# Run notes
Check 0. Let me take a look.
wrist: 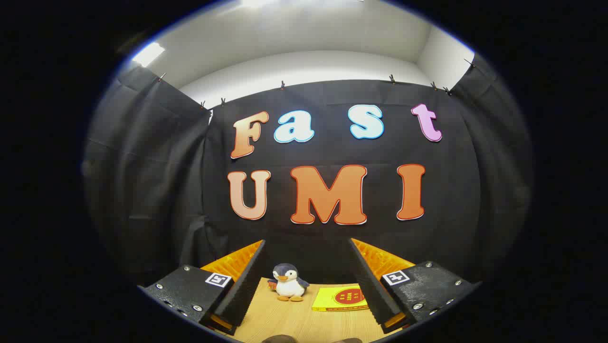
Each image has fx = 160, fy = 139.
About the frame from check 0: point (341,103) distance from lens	0.800 m.
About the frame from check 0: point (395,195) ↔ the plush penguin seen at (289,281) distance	0.661 m.
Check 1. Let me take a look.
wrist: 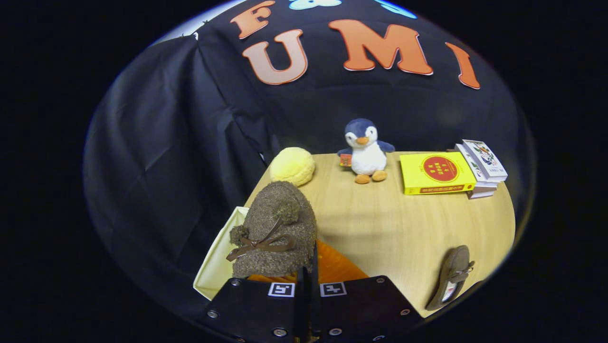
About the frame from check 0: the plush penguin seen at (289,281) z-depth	0.512 m.
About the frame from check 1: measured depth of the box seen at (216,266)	0.232 m.
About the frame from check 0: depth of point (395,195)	0.664 m.
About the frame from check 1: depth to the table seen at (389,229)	0.353 m.
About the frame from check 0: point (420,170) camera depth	0.642 m.
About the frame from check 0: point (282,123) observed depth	0.884 m.
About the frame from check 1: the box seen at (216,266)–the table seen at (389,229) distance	0.430 m.
